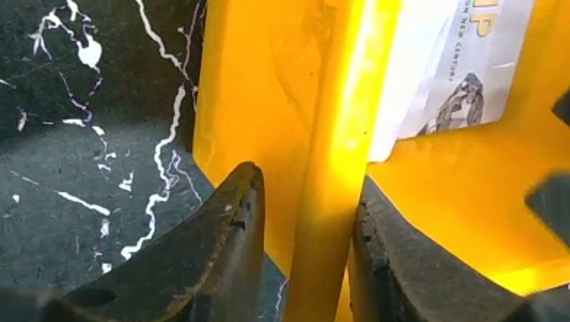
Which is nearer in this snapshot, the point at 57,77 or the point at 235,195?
the point at 235,195

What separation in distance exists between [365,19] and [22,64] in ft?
0.299

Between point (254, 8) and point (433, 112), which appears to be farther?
point (433, 112)

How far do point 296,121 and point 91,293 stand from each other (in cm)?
6.3

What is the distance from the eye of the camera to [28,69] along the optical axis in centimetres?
15.3

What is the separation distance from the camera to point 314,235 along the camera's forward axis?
0.123 meters

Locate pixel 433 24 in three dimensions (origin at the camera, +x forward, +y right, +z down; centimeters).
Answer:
(18.7, 4.5, -4.2)

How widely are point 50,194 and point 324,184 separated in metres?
0.090

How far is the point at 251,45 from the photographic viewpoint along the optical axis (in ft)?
0.474

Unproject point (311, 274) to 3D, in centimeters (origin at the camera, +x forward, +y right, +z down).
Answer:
(12.9, 0.5, 2.3)

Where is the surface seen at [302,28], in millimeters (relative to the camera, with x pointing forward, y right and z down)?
(124, 4, -27)

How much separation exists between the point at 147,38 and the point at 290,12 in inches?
2.07

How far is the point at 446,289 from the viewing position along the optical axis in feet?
0.252

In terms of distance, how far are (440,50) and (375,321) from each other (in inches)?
5.49

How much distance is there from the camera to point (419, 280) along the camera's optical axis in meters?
0.080

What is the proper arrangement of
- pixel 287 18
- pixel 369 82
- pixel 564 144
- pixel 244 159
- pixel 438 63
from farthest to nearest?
pixel 564 144
pixel 438 63
pixel 244 159
pixel 287 18
pixel 369 82

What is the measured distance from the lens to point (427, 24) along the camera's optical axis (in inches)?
7.31

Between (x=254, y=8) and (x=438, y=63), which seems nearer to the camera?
(x=254, y=8)

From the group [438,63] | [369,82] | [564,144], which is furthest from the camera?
[564,144]

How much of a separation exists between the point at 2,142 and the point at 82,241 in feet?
0.132

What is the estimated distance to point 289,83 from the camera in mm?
132

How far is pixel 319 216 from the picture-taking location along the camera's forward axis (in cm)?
12.1

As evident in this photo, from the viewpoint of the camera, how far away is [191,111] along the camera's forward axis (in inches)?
7.23
